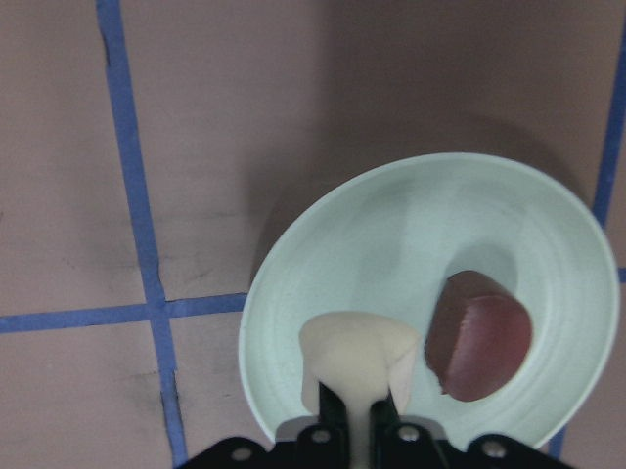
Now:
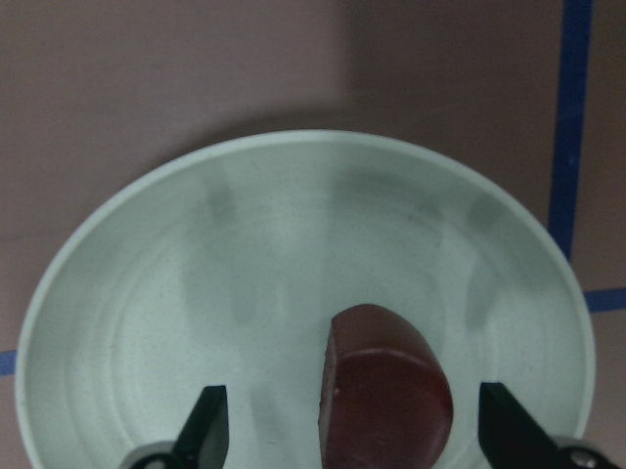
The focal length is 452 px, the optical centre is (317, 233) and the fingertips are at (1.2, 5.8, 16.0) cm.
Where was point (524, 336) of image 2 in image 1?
[569, 297]
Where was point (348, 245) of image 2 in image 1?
[459, 229]
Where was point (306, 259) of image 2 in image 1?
[430, 238]
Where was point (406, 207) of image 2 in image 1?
[501, 204]
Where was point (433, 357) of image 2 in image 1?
[519, 304]
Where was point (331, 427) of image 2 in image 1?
[454, 348]
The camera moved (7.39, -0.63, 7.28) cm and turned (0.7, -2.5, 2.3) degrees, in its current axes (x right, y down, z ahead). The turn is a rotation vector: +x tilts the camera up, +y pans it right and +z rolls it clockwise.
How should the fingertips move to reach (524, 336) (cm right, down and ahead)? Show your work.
In image 1: (569, 297)
Lens distortion: small
With the camera's turn undone = (569, 297) rotated by (-0.7, 2.5, -2.3) degrees = (599, 294)
Disparity in x = 599 - 524 = 75 px
Pixels from centre = 599 - 317 = 282 px
Depth = (focal length * move right - pixels from centre * move ahead) / disparity = (452 * 7.39 - 282 * 7.28) / 75 = (3340.28 - 2052.96) / 75 = 1287.32 / 75 = 17.2 cm
Right of the camera = (x - centre x) * depth / focal length = (524 - 317) * 17.2 / 452 = 7.9 cm
Down from the camera = (y - centre y) * depth / focal length = (336 - 233) * 17.2 / 452 = 3.9 cm
From the fingertips = (right, down, depth) - fingertips = (7.9, 3.9, 17.2) - (1.2, 5.8, 16.0) = (6.7, -1.9, 1.2) cm
Between the fingers? no
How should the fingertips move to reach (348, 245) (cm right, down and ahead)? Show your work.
In image 1: (459, 229)
Lens distortion: small
With the camera's turn undone = (459, 229) rotated by (-0.7, 2.5, -2.3) degrees = (481, 228)
Disparity in x = 481 - 348 = 133 px
Pixels from centre = 481 - 317 = 164 px
Depth = (focal length * move right - pixels from centre * move ahead) / disparity = (452 * 7.39 - 164 * 7.28) / 133 = (3340.28 - 1193.92) / 133 = 2146.36 / 133 = 16.1 cm
Right of the camera = (x - centre x) * depth / focal length = (348 - 317) * 16.1 / 452 = 1.1 cm
Down from the camera = (y - centre y) * depth / focal length = (245 - 233) * 16.1 / 452 = 0.4 cm
From the fingertips = (right, down, depth) - fingertips = (1.1, 0.4, 16.1) - (1.2, 5.8, 16.0) = (-0.1, -5.4, 0.1) cm
Between the fingers? no
